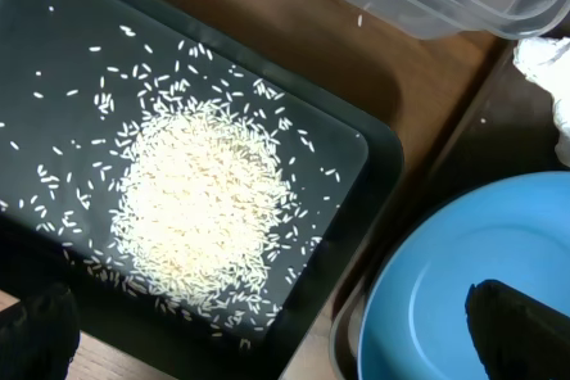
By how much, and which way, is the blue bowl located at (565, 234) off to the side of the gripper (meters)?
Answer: right: 0.185 metres
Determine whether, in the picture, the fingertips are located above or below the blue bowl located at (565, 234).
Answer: below
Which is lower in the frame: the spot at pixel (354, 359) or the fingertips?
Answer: the spot at pixel (354, 359)
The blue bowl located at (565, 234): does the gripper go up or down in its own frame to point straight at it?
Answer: down
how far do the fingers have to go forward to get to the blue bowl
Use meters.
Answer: around 0.140 metres
